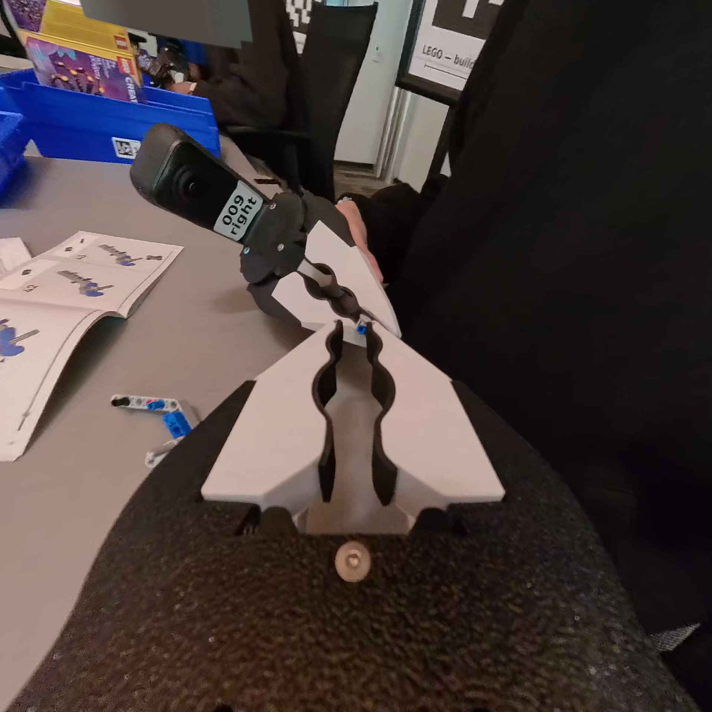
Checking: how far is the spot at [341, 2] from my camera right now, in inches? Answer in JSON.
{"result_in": 113.9}
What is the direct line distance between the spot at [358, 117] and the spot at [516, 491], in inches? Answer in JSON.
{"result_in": 171.4}
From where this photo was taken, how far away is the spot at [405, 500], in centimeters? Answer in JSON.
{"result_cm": 7.1}
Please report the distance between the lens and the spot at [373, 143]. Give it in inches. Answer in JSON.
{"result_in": 144.8}
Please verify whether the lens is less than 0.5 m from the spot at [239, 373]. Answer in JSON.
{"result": true}
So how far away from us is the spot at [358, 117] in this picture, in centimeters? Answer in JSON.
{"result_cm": 342.7}
